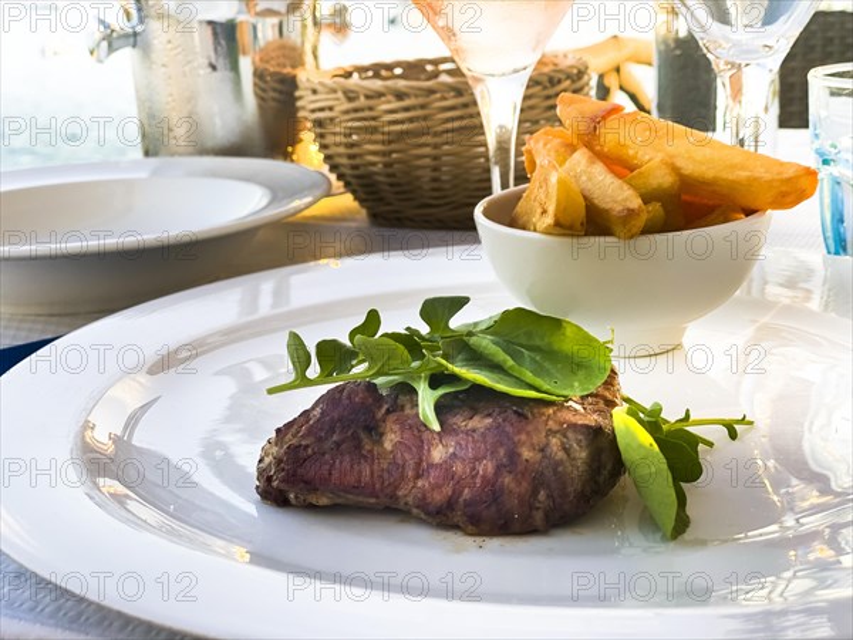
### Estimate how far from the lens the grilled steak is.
approximately 606 millimetres

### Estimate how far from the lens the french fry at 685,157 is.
approximately 714 millimetres

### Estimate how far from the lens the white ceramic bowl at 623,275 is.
approximately 731 millimetres

